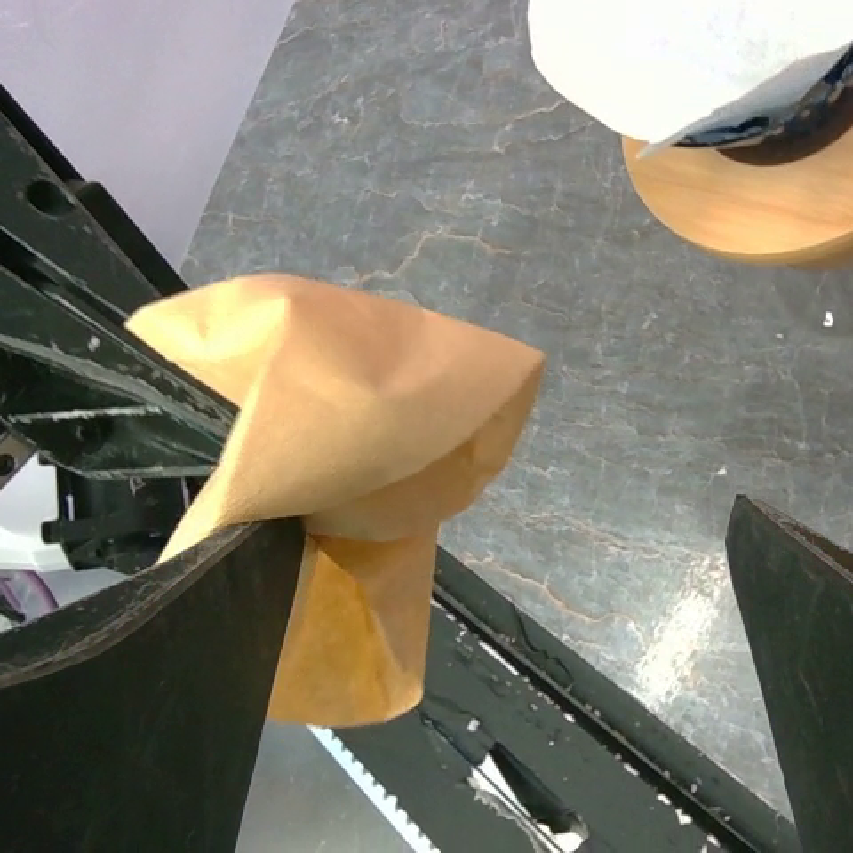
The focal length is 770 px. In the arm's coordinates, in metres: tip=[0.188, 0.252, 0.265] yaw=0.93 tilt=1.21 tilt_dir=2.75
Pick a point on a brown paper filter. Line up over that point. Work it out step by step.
Brown paper filter: pixel (382, 391)
Spot straight below the gripper: (818, 574)
Offset right in the picture ≈ -0.005 m
Offset up in the picture ≈ 0.019 m
Picture right, in the arm's axes = (cos(yaw), sin(yaw)) = (cos(0.93), sin(0.93)) = (0.598, 0.802)
Picture up, in the arm's axes = (-sin(yaw), cos(yaw)) = (-0.802, 0.598)
Move = offset right × picture right + offset up × picture up = -0.005 × (0.598, 0.802) + 0.019 × (-0.802, 0.598) = (-0.018, 0.007) m
New position = tip + move = (0.188, 0.252) + (-0.018, 0.007) = (0.170, 0.259) m
Distance to move = √((-0.018)² + 0.007²) = 0.019 m
Lined up to begin with (within 0.02 m)? 0.019 < 0.02, so yes
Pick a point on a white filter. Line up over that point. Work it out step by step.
White filter: pixel (674, 66)
Spot straight below the gripper: (818, 574)
Offset right in the picture ≈ 0.029 m (measured in the arm's xy plane; from this camera angle, the point appears left of the landing spot)
Offset up in the picture ≈ 0.110 m
Picture right, in the arm's axes = (cos(yaw), sin(yaw)) = (cos(0.93), sin(0.93)) = (0.598, 0.802)
Picture up, in the arm's axes = (-sin(yaw), cos(yaw)) = (-0.802, 0.598)
Move = offset right × picture right + offset up × picture up = 0.029 × (0.598, 0.802) + 0.110 × (-0.802, 0.598) = (-0.071, 0.089) m
New position = tip + move = (0.188, 0.252) + (-0.071, 0.089) = (0.117, 0.341) m
Distance to move = √((-0.071)² + 0.089²) = 0.114 m
Lined up to begin with (within 0.02 m)? 0.114 ≥ 0.02, so no
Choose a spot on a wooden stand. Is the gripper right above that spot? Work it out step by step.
Wooden stand: pixel (811, 212)
Spot straight below the gripper: (818, 574)
Offset right in the picture ≈ 0.042 m
Offset up in the picture ≈ 0.102 m
Picture right, in the arm's axes = (cos(yaw), sin(yaw)) = (cos(0.93), sin(0.93)) = (0.598, 0.802)
Picture up, in the arm's axes = (-sin(yaw), cos(yaw)) = (-0.802, 0.598)
Move = offset right × picture right + offset up × picture up = 0.042 × (0.598, 0.802) + 0.102 × (-0.802, 0.598) = (-0.057, 0.095) m
New position = tip + move = (0.188, 0.252) + (-0.057, 0.095) = (0.131, 0.347) m
Distance to move = √((-0.057)² + 0.095²) = 0.111 m
Lined up (within 0.02 m)? 0.111 ≥ 0.02, so no
